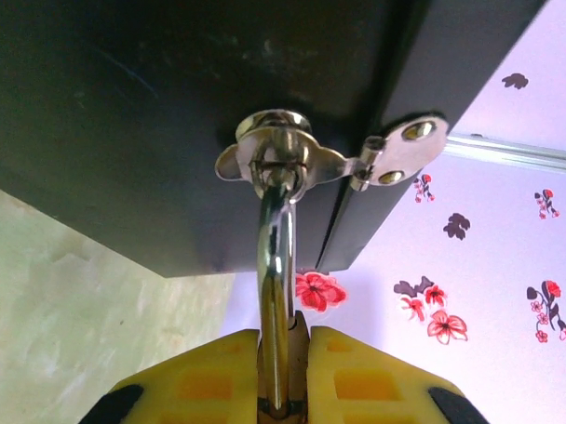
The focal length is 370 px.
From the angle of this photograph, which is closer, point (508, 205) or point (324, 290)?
point (324, 290)

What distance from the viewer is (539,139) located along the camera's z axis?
745 millimetres

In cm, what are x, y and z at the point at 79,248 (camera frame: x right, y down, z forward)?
(-10.0, 1.8, 17.8)

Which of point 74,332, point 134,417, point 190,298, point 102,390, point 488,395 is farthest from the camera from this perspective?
point 488,395

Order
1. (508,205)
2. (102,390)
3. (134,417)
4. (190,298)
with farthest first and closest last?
(508,205) → (190,298) → (102,390) → (134,417)

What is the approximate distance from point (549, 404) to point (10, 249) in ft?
2.509

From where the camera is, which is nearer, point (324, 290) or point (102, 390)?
point (102, 390)

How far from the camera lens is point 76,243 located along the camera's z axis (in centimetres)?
17.4

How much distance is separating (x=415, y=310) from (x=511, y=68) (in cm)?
44.0

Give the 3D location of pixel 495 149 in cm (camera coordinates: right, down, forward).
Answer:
(44.9, -13.3, 77.1)

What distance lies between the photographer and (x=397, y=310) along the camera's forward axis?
0.655 metres

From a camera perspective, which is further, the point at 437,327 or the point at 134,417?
the point at 437,327

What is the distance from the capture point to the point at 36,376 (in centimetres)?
16.4

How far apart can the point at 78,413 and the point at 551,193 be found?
87.3 centimetres

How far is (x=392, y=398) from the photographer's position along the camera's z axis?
0.068 metres

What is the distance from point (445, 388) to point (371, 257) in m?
0.648

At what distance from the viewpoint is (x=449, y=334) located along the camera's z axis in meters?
0.638

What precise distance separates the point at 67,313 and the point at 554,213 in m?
0.854

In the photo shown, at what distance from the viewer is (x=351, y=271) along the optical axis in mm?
683

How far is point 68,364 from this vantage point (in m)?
0.187

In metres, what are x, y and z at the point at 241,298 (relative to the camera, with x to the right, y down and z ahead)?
(-0.074, 0.156, 0.655)

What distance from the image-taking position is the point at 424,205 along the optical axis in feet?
2.424

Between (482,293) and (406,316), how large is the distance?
15.1 centimetres
